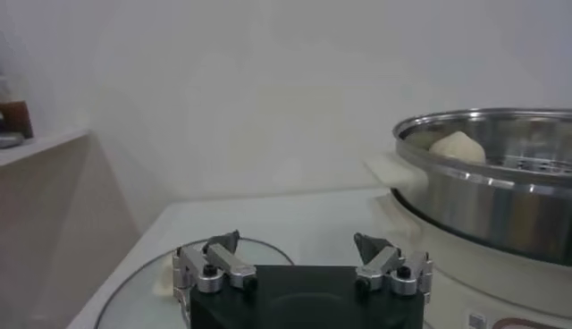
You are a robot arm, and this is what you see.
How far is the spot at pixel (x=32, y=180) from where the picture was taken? Depth: 0.768 m.
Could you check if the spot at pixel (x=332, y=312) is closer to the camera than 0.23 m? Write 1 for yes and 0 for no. 1
